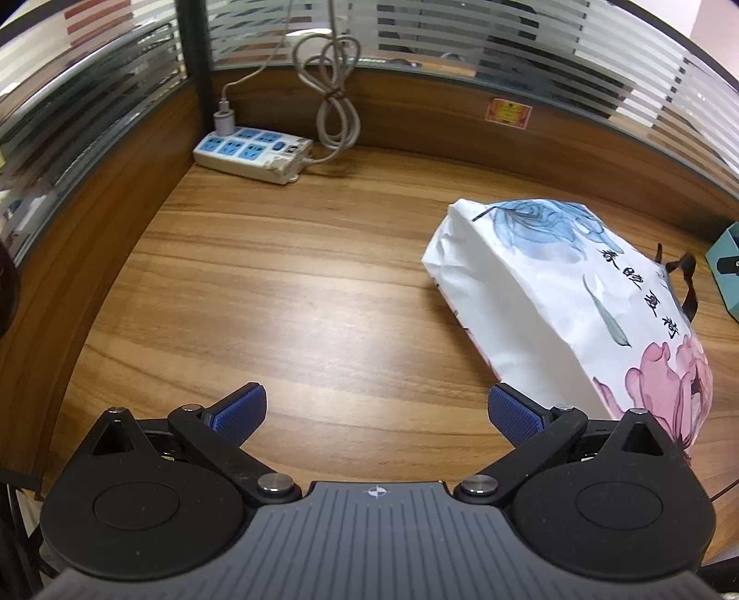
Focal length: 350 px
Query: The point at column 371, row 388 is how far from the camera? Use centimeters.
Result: Around 29.7 centimetres
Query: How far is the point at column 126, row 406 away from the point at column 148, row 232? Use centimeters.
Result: Around 24.5 centimetres
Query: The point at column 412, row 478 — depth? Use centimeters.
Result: Around 25.3 centimetres
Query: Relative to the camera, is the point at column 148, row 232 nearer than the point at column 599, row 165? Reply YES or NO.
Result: YES
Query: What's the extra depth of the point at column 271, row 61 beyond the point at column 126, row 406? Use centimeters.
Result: Around 14.1 centimetres
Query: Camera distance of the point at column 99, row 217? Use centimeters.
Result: Around 30.1 centimetres
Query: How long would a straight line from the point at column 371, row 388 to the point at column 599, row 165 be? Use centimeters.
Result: Around 51.1 centimetres
